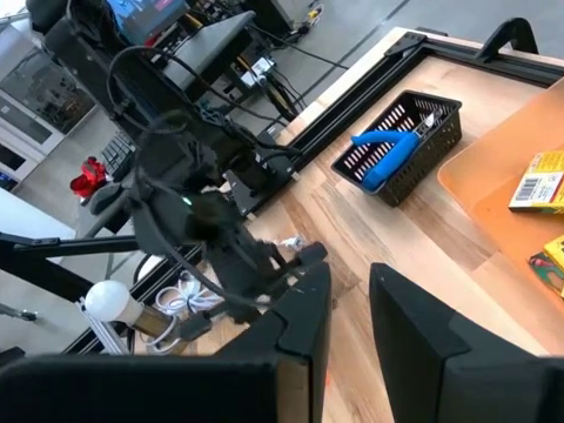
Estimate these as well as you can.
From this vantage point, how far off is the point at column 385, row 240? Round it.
approx. 0.46 m
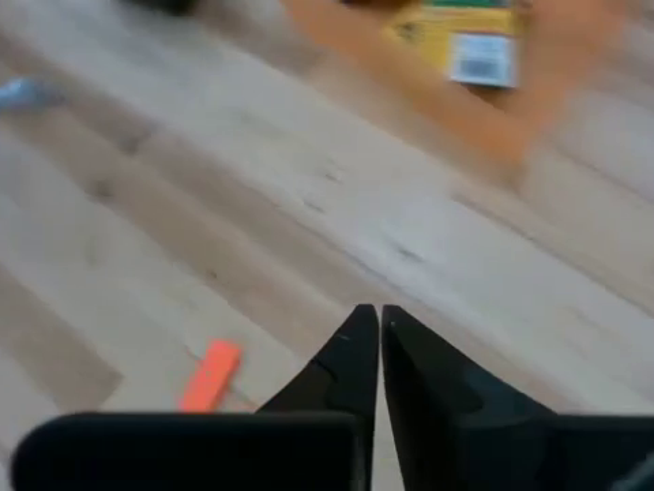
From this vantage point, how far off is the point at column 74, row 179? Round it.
approx. 0.38 m
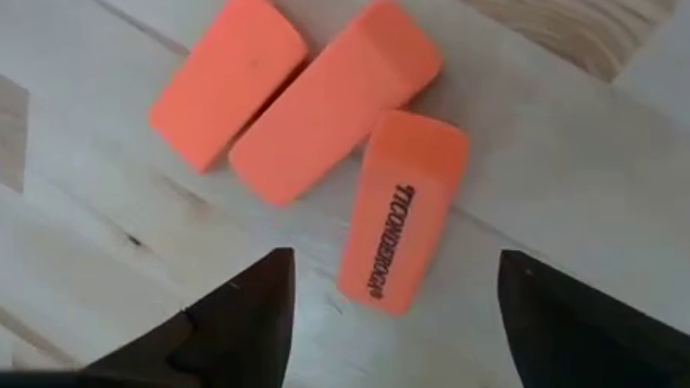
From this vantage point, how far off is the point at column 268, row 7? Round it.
approx. 0.11 m
